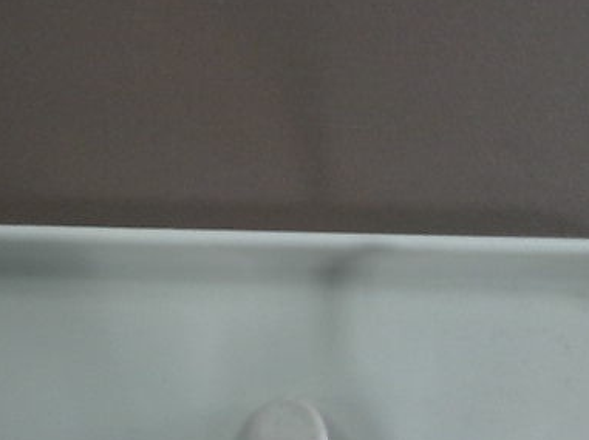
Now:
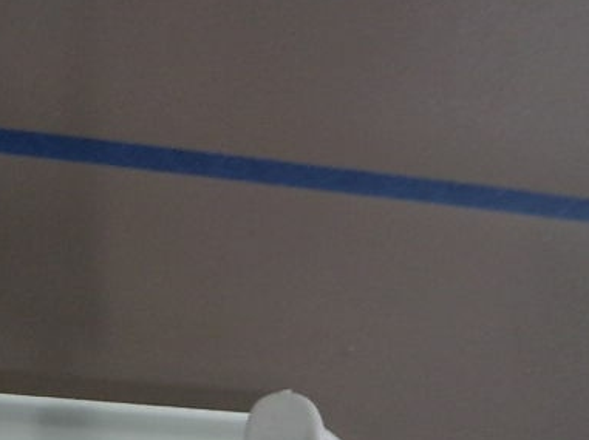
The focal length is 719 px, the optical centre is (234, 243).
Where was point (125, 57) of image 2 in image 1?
out of view
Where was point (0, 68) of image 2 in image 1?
out of view
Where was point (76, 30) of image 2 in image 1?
out of view
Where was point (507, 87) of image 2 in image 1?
out of view
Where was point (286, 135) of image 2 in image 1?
out of view
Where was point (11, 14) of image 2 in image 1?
out of view
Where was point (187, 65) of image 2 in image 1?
out of view
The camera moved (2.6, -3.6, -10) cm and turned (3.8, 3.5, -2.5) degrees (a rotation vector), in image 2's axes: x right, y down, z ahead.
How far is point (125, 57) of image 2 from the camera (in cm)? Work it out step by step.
In image 1: out of view, so can't triangulate
Estimated depth ~ 27.2 cm
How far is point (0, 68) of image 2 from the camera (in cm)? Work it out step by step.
In image 1: out of view, so can't triangulate
Estimated depth ~ 26.8 cm
